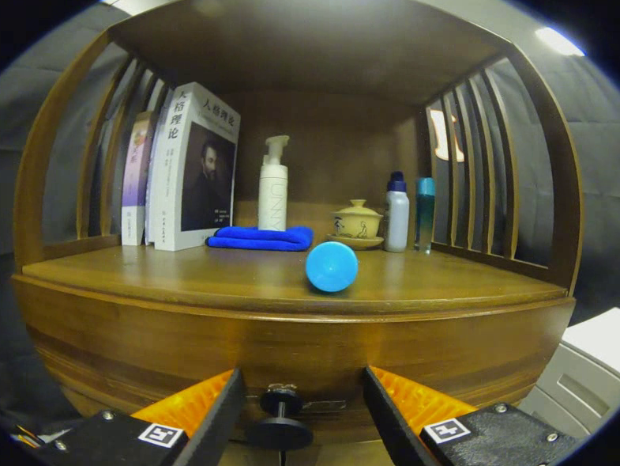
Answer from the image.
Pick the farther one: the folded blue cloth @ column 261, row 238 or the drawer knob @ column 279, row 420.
The folded blue cloth.
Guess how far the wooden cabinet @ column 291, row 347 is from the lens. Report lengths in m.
0.129 meters.
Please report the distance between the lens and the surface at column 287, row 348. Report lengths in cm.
12.9 centimeters.
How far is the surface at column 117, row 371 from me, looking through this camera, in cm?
12.4 centimeters.
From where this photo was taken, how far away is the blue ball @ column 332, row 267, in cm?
14.9 centimeters.
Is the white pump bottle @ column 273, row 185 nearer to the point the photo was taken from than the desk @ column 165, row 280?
No.
